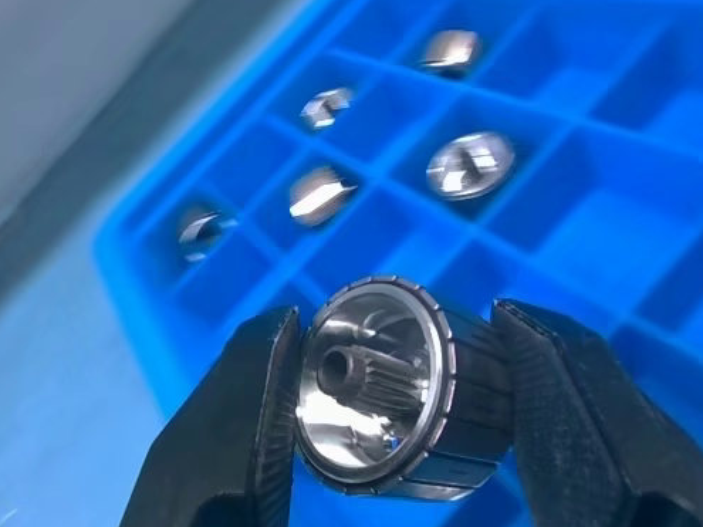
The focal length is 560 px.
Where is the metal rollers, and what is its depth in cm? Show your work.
Pixel: (378, 389)
Opposite edges: (397, 496), (415, 285)
Size in the image = sqrt((415 - 397)^2 + (496 - 285)^2) = 212 px
Physical size: about 3.4 cm
Depth = focal length * physical size / size in the image = 560 * 3.4 / 212 = 9.0 cm
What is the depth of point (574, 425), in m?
0.070
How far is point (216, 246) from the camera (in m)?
0.269
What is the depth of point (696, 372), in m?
0.130
